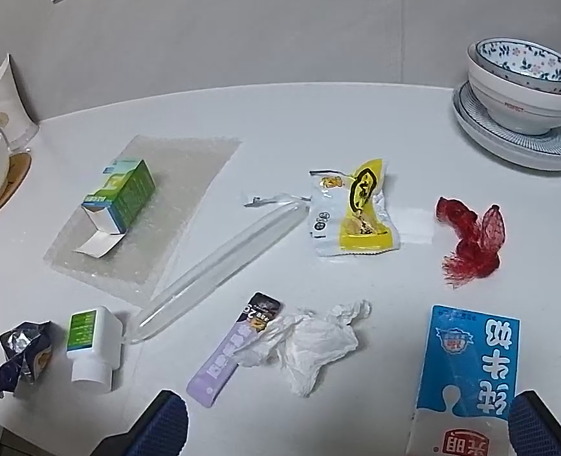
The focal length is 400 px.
<question>Please report the distance between the lens and the spot at (391, 4). [centimeters]</question>
<answer>43.8 centimetres</answer>
<question>How far is the spot at (187, 28) located from the spot at (220, 5)? [centimeters]</question>
<answer>6.7 centimetres</answer>
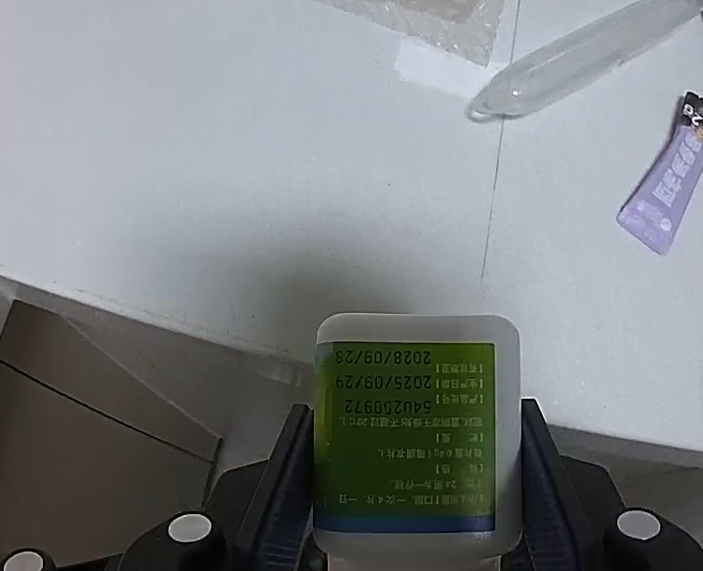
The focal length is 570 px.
<question>Please report the distance between the lens and the spot at (163, 417). [centimeters]</question>
<answer>58.4 centimetres</answer>
<question>How far is the spot at (52, 377) located from the spot at (685, 64)? [centimeters]</question>
<answer>42.9 centimetres</answer>
